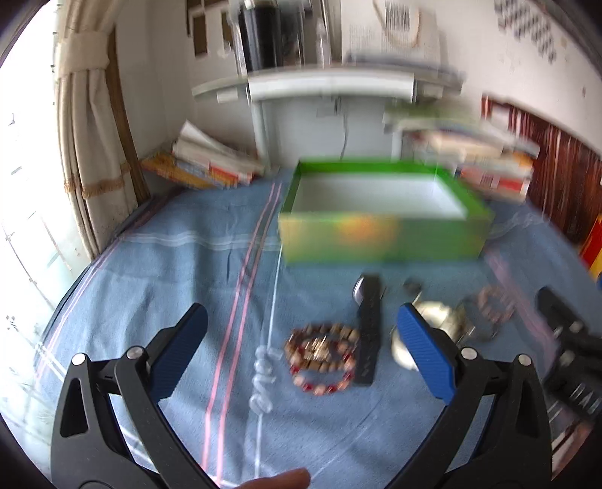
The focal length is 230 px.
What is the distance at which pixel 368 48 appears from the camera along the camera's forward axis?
34.8cm

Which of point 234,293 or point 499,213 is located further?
point 499,213

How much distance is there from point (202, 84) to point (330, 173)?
456mm

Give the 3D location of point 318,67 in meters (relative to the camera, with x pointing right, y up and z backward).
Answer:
(0.026, 0.249, -0.270)

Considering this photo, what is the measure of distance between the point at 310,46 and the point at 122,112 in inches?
17.58

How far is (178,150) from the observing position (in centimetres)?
41.8

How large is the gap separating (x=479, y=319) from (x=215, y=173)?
55.7cm

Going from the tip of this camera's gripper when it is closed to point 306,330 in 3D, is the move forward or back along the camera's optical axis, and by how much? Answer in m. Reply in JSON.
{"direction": "forward", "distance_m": 0.079}

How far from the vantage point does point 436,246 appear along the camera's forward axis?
252 millimetres

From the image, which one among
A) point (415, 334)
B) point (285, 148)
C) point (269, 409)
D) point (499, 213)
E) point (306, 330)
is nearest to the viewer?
point (415, 334)

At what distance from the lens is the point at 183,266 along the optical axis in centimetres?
30.8

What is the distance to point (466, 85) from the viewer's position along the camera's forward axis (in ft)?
1.438

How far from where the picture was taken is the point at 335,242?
266 millimetres

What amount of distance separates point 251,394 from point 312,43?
56.5cm

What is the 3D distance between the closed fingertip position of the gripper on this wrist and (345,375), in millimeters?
100

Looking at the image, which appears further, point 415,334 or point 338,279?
point 338,279

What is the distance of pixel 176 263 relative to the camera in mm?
316

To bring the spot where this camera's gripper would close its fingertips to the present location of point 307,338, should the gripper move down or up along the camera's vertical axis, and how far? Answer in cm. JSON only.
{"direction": "down", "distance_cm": 5.8}

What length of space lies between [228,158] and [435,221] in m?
0.439

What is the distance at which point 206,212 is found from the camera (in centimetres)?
43.8

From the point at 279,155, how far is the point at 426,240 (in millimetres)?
494

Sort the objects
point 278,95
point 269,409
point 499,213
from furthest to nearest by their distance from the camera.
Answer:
point 499,213, point 278,95, point 269,409

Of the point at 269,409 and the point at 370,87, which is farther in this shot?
the point at 370,87

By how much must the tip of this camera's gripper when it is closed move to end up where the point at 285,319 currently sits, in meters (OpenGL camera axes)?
(-0.016, -0.050, -0.100)

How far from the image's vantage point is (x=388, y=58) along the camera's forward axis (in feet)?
0.924

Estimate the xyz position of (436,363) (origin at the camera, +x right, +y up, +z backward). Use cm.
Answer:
(5.0, -4.6, -6.5)

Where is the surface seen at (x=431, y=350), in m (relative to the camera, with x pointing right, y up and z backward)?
(0.050, -0.043, -0.071)
